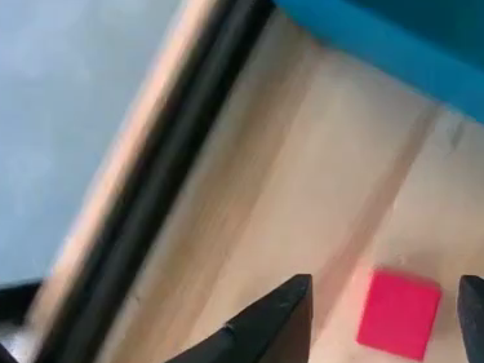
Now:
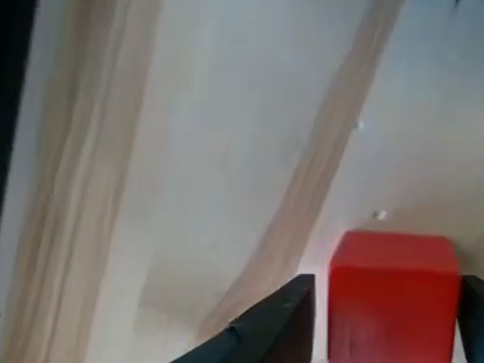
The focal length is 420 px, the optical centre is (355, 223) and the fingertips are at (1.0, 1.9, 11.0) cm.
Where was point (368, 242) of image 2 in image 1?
[394, 271]
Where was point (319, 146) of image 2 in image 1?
[369, 214]
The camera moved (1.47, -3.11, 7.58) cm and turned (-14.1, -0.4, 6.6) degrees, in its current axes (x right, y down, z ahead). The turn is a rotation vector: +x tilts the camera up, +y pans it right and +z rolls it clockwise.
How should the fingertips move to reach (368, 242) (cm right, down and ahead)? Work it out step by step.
Match in image 1: (394, 271)
Lens distortion: small
With the camera's turn undone = (394, 271) rotated by (14.1, 0.4, -6.6) degrees = (396, 162)
Shift in y = 162 − 242 = -80 px
Pixels from centre = 162 − 223 = -61 px
Depth = (focal length × move down − pixels from centre × move ahead) ÷ shift = (420 × (-3.11) − (-61) × 7.58) ÷ (-80) = (-1306.2 − (-462.38)) ÷ (-80) = -843.82 ÷ (-80) = 10.5 cm
Right of the camera = (x − centre x) × depth ÷ focal length = (368 − 355) × 10.5 ÷ 420 = 0.3 cm
Down from the camera = (y − centre y) × depth ÷ focal length = (242 − 223) × 10.5 ÷ 420 = 0.5 cm
From the fingertips = (right, down, depth) − fingertips = (0.3, 0.5, 10.5) − (1.0, 1.9, 11.0) = (-0.7, -1.4, -0.5) cm
Is that point where the fingertips would close? maybe
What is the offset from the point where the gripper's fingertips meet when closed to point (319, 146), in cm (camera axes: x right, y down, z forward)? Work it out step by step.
Match in image 1: (369, 214)
Lens distortion: small
With the camera's turn undone = (369, 214) rotated by (14.1, 0.4, -6.6) degrees = (365, 106)
Shift in x = 365 − 319 = 46 px
Pixels from centre = 365 − 355 = 10 px
Depth = (focal length × move right − pixels from centre × move ahead) ÷ shift = (420 × 1.47 − 10 × 7.58) ÷ 46 = (617.4 − 75.8) ÷ 46 = 541.6 ÷ 46 = 11.8 cm
Right of the camera = (x − centre x) × depth ÷ focal length = (319 − 355) × 11.8 ÷ 420 = -1.0 cm
Down from the camera = (y − centre y) × depth ÷ focal length = (146 − 223) × 11.8 ÷ 420 = -2.2 cm
From the fingertips = (right, down, depth) − fingertips = (-1.0, -2.2, 11.8) − (1.0, 1.9, 11.0) = (-2.0, -4.1, 0.8) cm
Is that point where the fingertips would close? no
